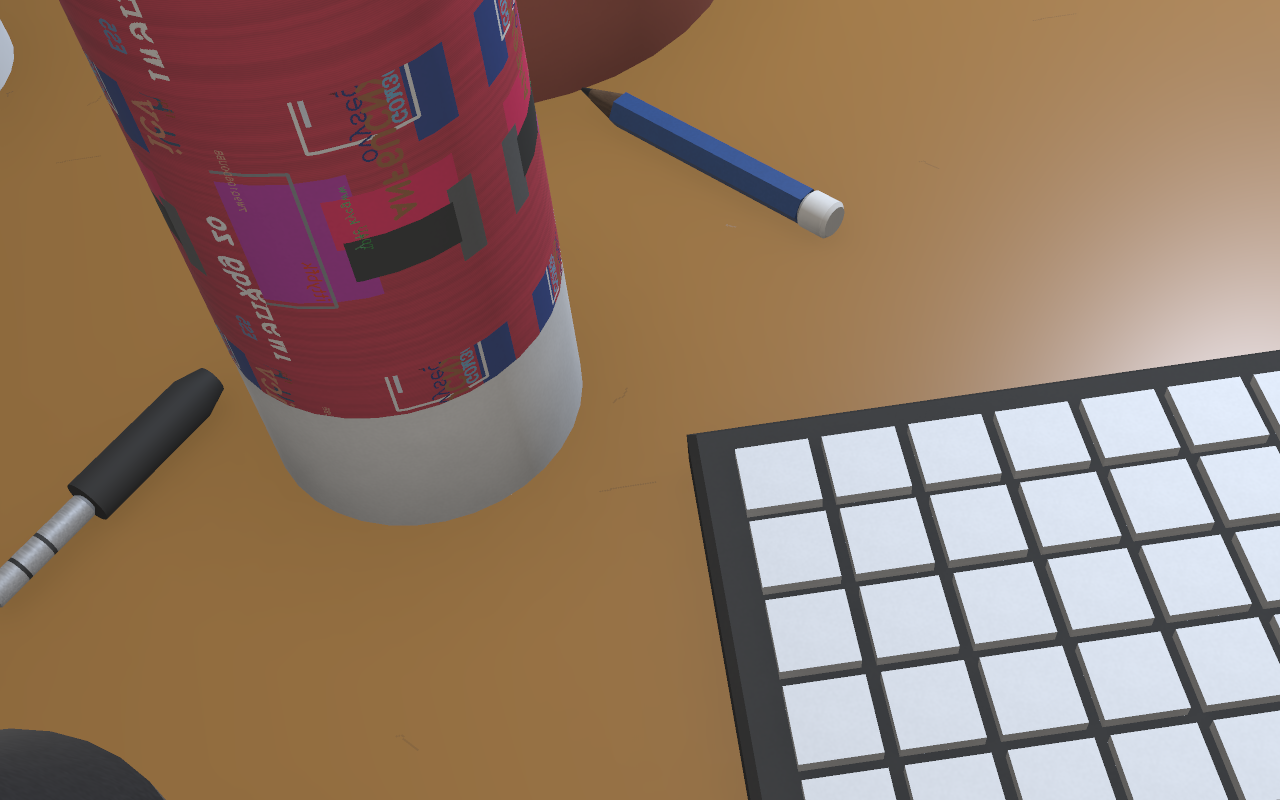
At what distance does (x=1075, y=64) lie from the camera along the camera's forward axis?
1.293 ft

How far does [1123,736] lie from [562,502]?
129mm

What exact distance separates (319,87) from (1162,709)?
185mm

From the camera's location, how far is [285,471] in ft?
1.068

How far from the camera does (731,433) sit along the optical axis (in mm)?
304

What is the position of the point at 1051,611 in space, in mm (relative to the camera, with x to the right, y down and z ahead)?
(81, 42, 271)

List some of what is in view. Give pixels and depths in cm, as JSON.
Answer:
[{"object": "plug", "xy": [117, 472], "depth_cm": 31.6}]

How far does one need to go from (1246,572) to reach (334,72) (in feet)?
0.646

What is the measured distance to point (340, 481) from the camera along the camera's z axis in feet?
0.996

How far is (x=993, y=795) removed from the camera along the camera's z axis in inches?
9.68

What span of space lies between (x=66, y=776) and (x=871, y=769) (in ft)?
0.477

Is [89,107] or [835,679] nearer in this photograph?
[835,679]

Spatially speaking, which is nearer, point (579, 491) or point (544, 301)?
point (544, 301)

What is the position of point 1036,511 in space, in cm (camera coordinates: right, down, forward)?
(8.1, 2.3, 28.2)

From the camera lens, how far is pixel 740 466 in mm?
295

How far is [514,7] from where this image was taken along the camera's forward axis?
24.9cm

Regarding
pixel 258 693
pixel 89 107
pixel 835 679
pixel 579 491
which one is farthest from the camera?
pixel 89 107

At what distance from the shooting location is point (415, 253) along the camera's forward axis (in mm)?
251
